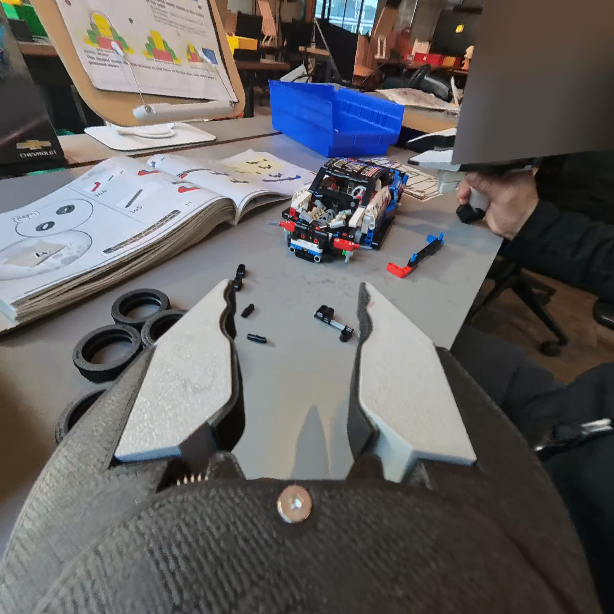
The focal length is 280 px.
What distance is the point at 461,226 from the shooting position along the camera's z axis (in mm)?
447

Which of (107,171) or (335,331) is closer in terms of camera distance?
(335,331)

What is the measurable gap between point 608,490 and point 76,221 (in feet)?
1.618

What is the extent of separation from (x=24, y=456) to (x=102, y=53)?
21.43 inches

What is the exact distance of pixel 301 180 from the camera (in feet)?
1.666

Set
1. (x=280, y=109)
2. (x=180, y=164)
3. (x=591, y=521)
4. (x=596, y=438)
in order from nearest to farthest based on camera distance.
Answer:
(x=591, y=521), (x=596, y=438), (x=180, y=164), (x=280, y=109)

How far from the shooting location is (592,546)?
16.9cm

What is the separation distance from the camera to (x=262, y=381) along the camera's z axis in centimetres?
20.3

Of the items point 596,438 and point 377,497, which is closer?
point 377,497

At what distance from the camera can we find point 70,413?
0.147 m

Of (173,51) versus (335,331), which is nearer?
(335,331)

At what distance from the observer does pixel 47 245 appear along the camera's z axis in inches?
10.27

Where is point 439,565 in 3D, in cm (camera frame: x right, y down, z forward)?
(2.0, 4.0, 4.3)

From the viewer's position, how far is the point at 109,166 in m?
0.356

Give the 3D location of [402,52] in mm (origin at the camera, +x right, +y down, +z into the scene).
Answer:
(1147, -3065, 3430)

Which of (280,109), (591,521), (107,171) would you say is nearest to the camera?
(591,521)

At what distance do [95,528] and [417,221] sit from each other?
0.480 meters

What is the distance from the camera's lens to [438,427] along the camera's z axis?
6.8 centimetres

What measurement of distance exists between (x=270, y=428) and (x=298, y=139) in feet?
2.347

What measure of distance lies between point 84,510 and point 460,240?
0.469m

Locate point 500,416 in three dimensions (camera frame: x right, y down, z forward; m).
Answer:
(0.048, 0.027, 0.071)

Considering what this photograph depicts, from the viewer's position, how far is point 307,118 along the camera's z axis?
0.635 m

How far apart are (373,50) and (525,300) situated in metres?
3.258
